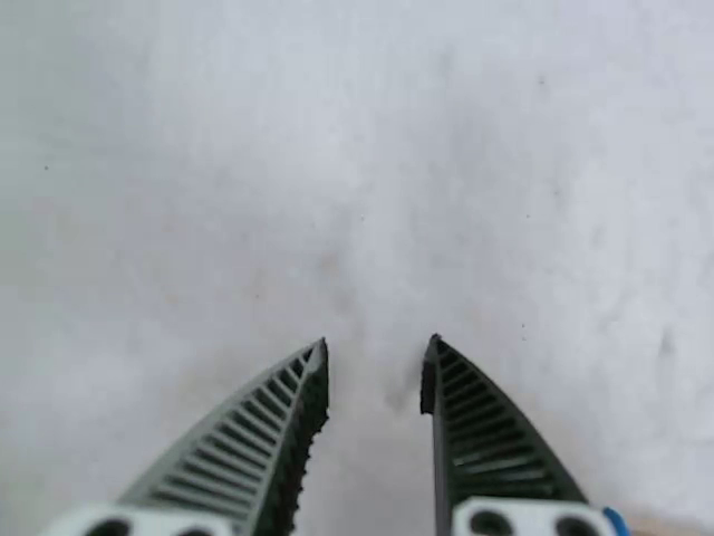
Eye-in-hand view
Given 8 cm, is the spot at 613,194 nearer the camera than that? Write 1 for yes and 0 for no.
0
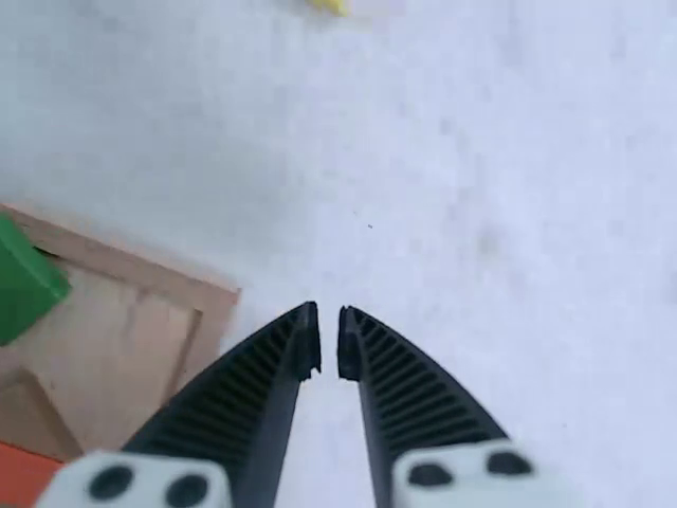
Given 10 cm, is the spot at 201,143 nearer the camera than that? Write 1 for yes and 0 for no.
0
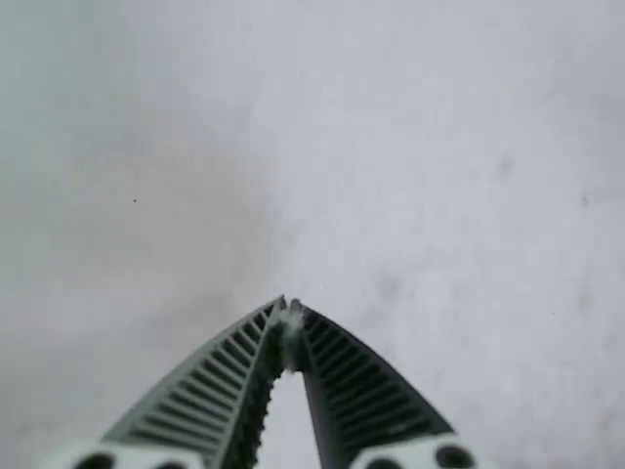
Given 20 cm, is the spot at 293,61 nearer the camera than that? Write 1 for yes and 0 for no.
1
